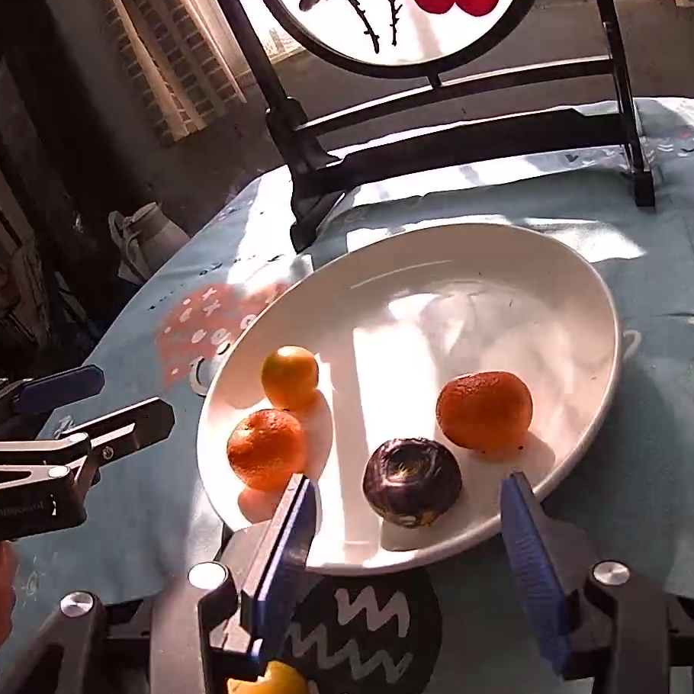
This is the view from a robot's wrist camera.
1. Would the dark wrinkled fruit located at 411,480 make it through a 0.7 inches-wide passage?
no
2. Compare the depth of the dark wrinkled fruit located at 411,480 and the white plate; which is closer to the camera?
the dark wrinkled fruit
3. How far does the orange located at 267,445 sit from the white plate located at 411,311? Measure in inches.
5.6 inches
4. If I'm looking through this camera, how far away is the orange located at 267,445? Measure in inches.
9.2 inches
